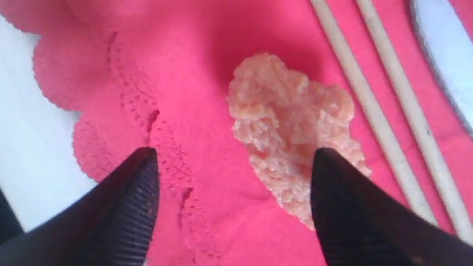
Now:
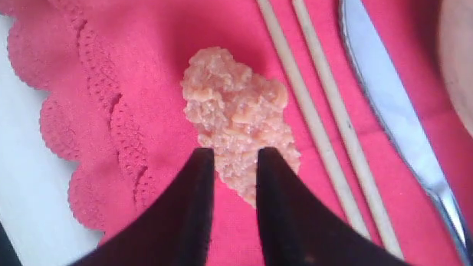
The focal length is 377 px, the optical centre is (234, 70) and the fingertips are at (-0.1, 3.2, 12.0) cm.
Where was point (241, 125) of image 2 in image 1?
[301, 146]
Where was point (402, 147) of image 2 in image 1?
out of view
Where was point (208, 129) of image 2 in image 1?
[262, 149]
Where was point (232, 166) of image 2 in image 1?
[292, 191]
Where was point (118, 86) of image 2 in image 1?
[155, 102]
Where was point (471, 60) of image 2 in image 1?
out of view
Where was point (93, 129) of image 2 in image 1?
[130, 149]
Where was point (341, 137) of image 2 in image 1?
[417, 145]
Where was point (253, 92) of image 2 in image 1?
[312, 105]
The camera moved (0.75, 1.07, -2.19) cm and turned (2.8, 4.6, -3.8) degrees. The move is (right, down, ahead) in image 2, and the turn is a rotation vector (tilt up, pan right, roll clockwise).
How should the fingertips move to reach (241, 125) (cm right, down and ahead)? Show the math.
Same point in image 1: (301, 146)
Lens distortion: small
Without the rotation = (301, 146) rotated by (-2.8, -4.6, 3.8) degrees = (265, 168)
Parallax in y = 168 - 125 = 43 px
Pixels from centre = 168 - 70 = 98 px
Depth = (focal length * move down - pixels from centre * move ahead) / parallax = (377 * 1.07 - 98 * (-2.19)) / 43 = (403.39 - (-214.62)) / 43 = 618.01 / 43 = 14.4 cm
Right of the camera = (x - centre x) * depth / focal length = (241 - 234) * 14.4 / 377 = 0.3 cm
Down from the camera = (y - centre y) * depth / focal length = (125 - 70) * 14.4 / 377 = 2.1 cm
From the fingertips = (right, down, depth) - fingertips = (0.3, 2.1, 14.4) - (-0.1, 3.2, 12.0) = (0.4, -1.1, 2.4) cm
Would closing now pinch that exact spot? no
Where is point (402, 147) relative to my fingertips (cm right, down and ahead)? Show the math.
Same point in image 1: out of view, so can't triangulate
Depth ≈ 17.5 cm
Right of the camera = (x - centre x) * depth / focal length = (402 - 234) * 17.5 / 377 = 7.8 cm
Down from the camera = (y - centre y) * depth / focal length = (147 - 70) * 17.5 / 377 = 3.6 cm
From the fingertips = (right, down, depth) - fingertips = (7.8, 3.6, 17.5) - (-0.1, 3.2, 12.0) = (7.9, 0.4, 5.5) cm
Would closing now pinch that exact spot? no
